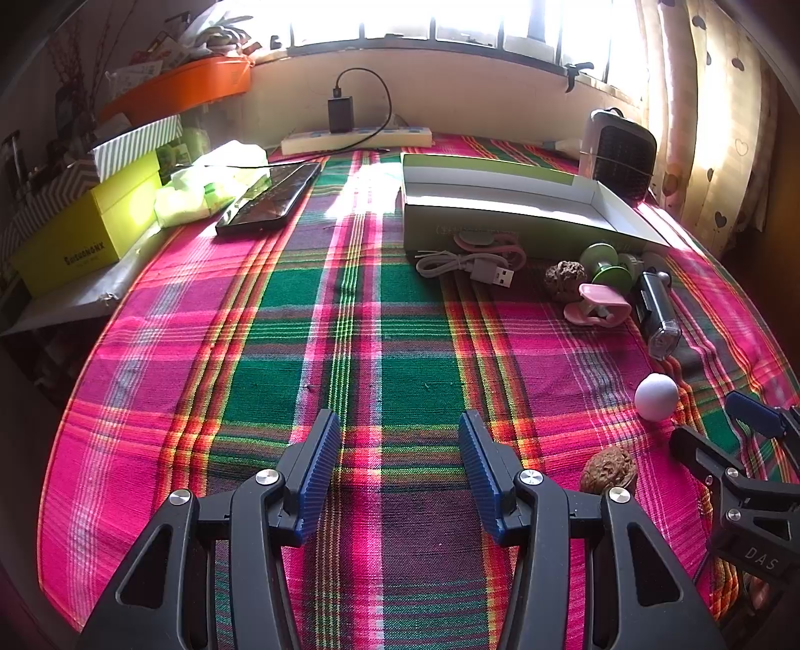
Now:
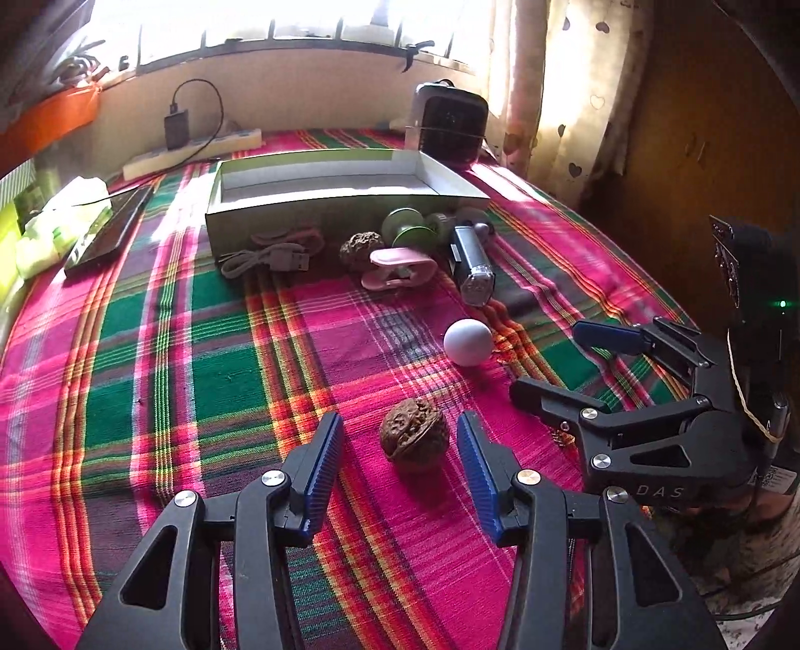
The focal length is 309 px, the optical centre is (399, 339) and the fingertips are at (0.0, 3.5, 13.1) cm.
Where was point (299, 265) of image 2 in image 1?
[501, 280]
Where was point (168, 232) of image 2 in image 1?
[344, 213]
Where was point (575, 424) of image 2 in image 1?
[718, 479]
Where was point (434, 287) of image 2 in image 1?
[624, 332]
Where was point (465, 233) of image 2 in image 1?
[652, 281]
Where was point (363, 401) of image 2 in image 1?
[562, 439]
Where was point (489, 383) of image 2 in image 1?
[664, 441]
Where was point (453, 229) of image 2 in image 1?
[641, 274]
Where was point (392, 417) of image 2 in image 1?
[601, 464]
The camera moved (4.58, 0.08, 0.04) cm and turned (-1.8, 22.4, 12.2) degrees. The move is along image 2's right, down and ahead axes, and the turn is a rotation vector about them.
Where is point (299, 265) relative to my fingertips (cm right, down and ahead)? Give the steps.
Match in image 1: (501, 280)
Lens distortion: too large to triangulate
Estimated depth ≈ 19.1 cm
Right of the camera ≈ -6.6 cm
Down from the camera ≈ -4.9 cm
From the fingertips = (right, down, depth) - fingertips = (-6.6, -4.9, 19.1) - (0.0, 3.5, 13.1) = (-6.6, -8.4, 6.0) cm
Would closing now pinch that exact spot? no
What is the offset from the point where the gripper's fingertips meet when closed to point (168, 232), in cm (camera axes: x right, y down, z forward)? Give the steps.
Match in image 1: (344, 213)
Lens distortion: too large to triangulate
Estimated depth ≈ 20.9 cm
Right of the camera ≈ -21.0 cm
Down from the camera ≈ -9.7 cm
From the fingertips = (right, down, depth) - fingertips = (-21.0, -9.7, 20.9) - (0.0, 3.5, 13.1) = (-21.0, -13.2, 7.8) cm
Would closing now pinch that exact spot? no
